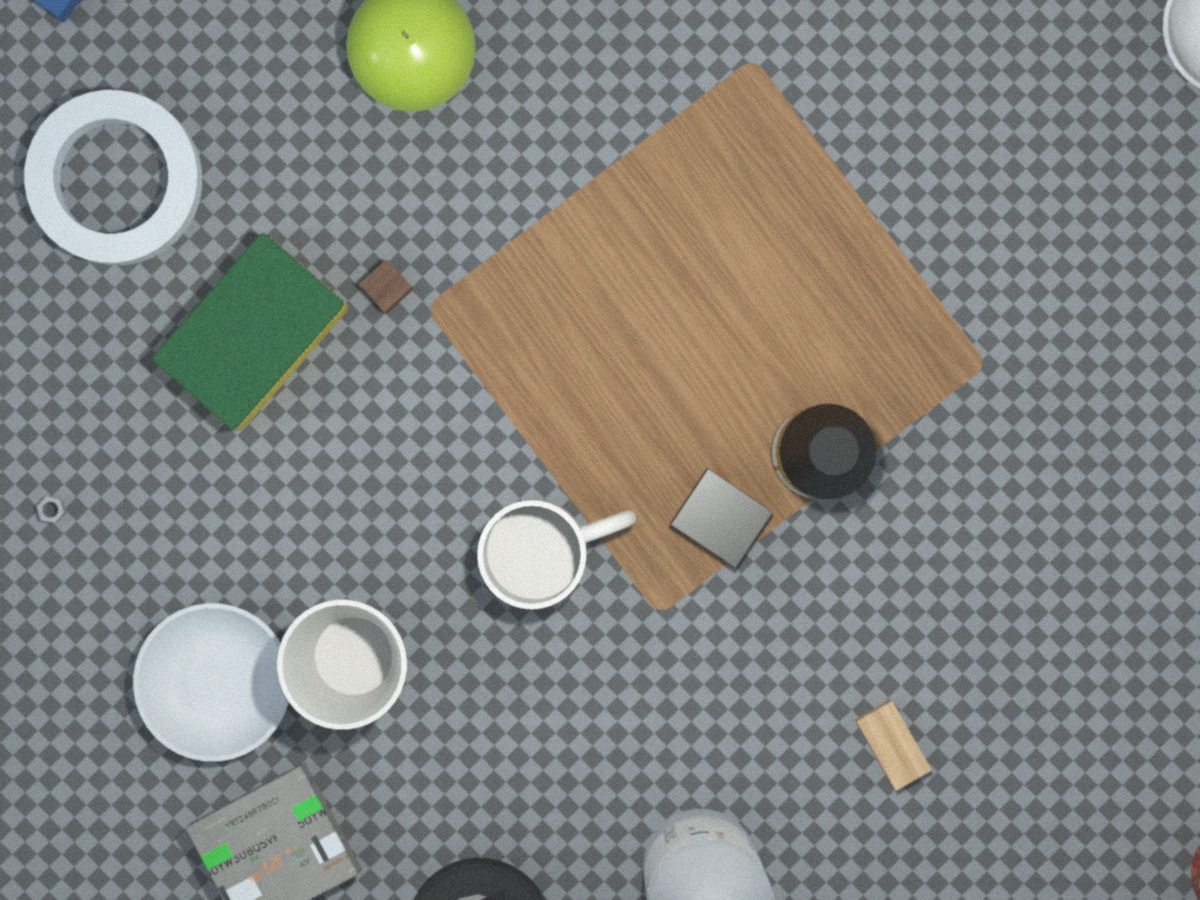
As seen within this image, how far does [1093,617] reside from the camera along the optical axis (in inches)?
71.02

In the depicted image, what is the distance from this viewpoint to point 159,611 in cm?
180.4

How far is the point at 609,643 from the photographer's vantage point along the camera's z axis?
1804 millimetres

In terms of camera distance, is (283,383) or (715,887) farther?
(283,383)

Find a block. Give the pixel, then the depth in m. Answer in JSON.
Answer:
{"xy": [721, 517], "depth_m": 1.774}

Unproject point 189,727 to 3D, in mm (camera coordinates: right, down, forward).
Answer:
(-271, 183, 1795)

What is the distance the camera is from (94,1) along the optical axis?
1.808 m

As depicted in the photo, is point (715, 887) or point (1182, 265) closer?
point (715, 887)

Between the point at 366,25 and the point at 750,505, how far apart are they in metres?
0.397

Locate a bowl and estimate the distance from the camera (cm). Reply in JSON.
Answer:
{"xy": [210, 682], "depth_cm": 180.0}

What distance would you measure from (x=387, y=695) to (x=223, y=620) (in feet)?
0.431

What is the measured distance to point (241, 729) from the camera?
179.5 cm

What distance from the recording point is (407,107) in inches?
69.27

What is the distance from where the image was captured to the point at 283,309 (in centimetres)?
176.7

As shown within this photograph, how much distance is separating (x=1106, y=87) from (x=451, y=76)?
1.432 ft

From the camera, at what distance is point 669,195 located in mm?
1806

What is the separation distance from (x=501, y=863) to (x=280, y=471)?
0.976 ft

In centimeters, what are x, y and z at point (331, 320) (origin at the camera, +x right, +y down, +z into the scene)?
(-17.5, -8.4, 177.0)
